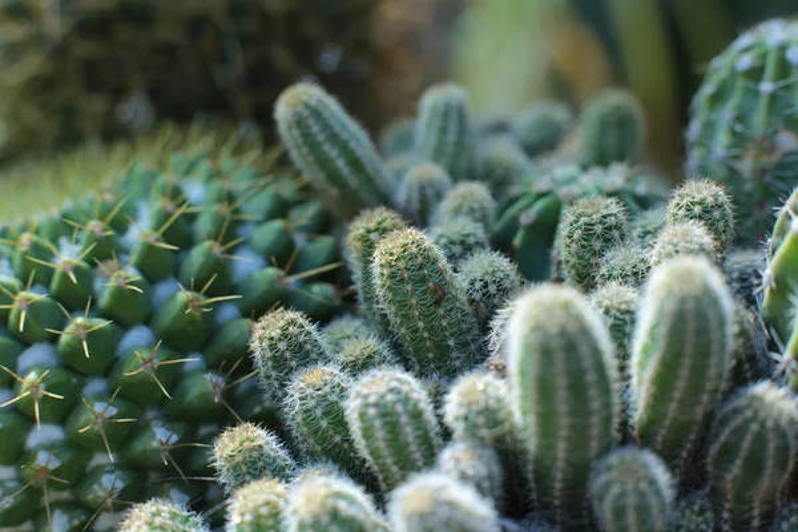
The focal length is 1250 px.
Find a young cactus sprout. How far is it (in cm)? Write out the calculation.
Pixel: (561, 394)
Opposite edges: (553, 285), (572, 527)
Size in pixels = √((572 − 553)² + (527 − 285)²) = 243 px
True size ≈ 4.0 cm
Distance = focal length × true size / size in pixels = 1250 × 4.0 / 243 = 20.6 cm
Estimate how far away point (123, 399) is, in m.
0.258
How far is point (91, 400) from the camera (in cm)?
25.5
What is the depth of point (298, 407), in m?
0.242
